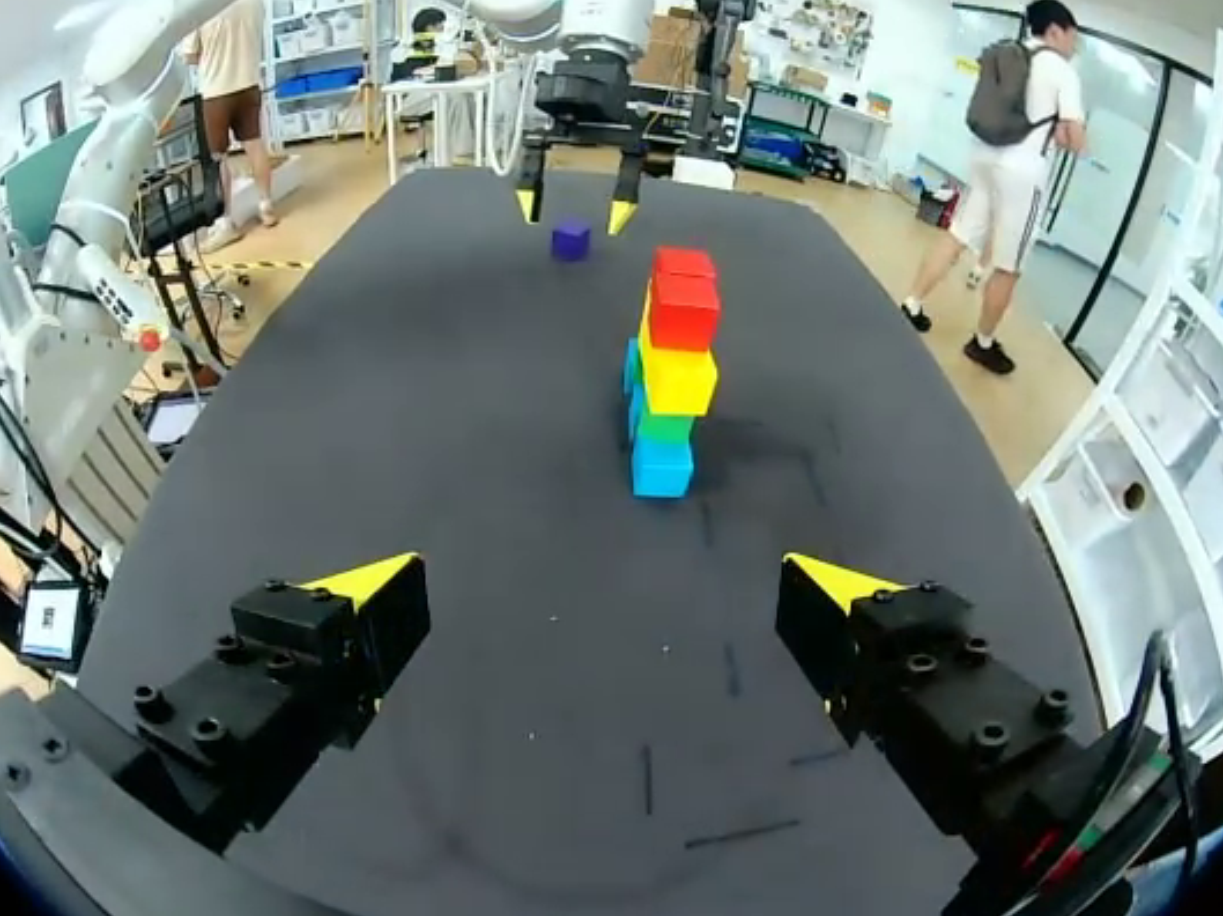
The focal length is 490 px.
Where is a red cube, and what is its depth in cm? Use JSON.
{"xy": [685, 301], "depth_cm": 24.0}
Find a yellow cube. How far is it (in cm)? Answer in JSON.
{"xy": [680, 378], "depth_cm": 25.0}
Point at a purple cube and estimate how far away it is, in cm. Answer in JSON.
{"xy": [572, 234], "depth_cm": 48.2}
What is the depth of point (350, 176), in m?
2.635
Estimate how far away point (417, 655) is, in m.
0.198
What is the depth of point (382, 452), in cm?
28.8
